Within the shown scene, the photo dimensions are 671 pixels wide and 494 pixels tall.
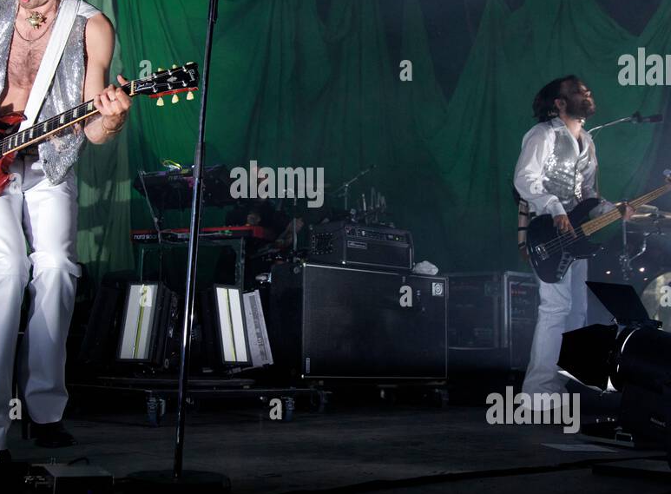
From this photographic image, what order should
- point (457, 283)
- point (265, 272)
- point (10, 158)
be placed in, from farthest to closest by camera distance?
point (457, 283)
point (265, 272)
point (10, 158)

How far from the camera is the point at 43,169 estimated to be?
7.84 feet

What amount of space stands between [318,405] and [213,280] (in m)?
1.74

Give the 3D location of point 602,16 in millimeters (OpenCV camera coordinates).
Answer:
(2253, -1956, 7152)

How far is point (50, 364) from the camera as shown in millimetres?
2496

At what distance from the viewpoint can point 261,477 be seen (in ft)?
7.04

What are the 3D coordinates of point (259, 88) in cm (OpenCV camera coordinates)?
(-60, -126, 653)

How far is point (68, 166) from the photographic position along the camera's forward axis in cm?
241

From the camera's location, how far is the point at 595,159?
4.72m

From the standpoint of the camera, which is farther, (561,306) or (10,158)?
(561,306)

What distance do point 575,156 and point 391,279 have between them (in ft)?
4.66

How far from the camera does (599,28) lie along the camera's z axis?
7116 mm

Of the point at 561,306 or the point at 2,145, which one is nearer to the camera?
the point at 2,145

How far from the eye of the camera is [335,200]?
6759 mm

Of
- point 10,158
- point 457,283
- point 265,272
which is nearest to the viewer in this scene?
point 10,158

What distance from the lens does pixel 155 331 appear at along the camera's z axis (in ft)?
14.0

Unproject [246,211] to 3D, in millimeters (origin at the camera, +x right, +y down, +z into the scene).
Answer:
(-648, -260, 6027)

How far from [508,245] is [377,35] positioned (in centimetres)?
209

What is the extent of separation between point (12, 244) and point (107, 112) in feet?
1.53

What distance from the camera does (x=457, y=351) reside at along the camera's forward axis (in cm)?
638

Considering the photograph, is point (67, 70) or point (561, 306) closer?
point (67, 70)

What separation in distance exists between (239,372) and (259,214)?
1.60 metres

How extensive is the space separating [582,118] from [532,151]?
409mm
